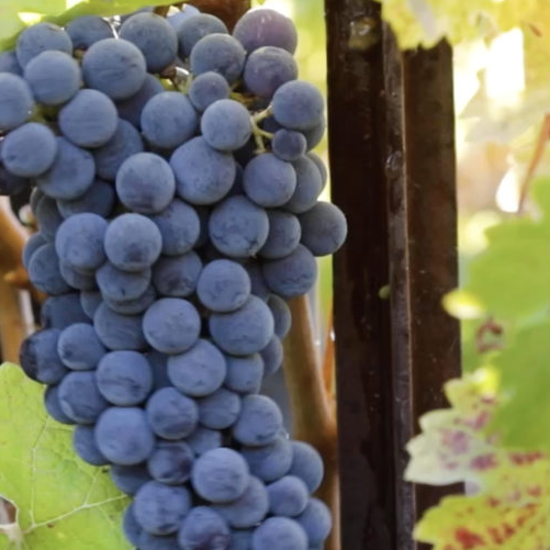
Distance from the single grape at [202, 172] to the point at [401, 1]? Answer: Somewhere around 5.4 cm.
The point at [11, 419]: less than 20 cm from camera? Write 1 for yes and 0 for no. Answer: 0
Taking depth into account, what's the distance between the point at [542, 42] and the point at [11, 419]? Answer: That's roughly 15.1 cm.
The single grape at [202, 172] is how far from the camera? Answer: The depth is 32.7 cm.
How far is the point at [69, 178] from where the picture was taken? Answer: Maybe 32.7 cm.
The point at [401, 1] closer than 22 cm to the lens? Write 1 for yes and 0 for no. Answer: 0
